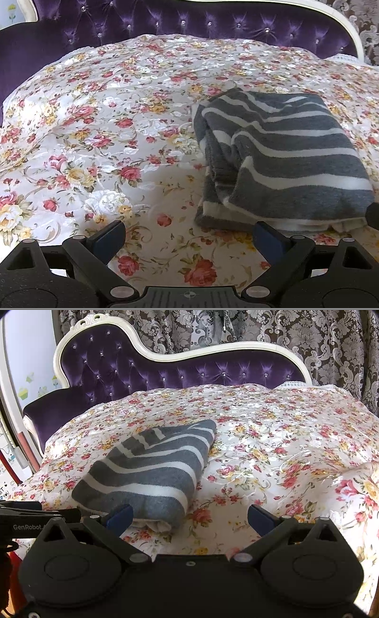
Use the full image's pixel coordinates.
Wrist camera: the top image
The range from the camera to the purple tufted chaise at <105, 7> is 62.6 cm.
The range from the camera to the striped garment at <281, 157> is 18.6 cm.
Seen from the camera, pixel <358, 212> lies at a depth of 14.5 cm.
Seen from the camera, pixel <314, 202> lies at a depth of 15.2 cm.
